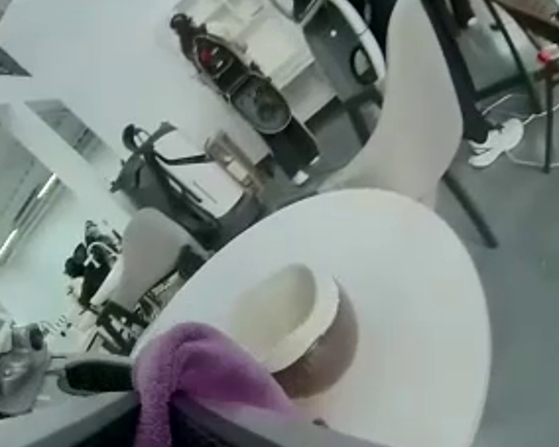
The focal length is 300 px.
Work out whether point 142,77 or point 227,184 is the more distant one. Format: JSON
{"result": "point 142,77"}

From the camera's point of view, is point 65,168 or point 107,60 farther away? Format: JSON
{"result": "point 107,60"}

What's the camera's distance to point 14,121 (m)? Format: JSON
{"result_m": 2.03}

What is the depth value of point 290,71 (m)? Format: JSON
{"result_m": 2.88}

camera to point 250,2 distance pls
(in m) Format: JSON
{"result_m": 2.74}

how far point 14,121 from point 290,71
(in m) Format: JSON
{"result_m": 2.75}

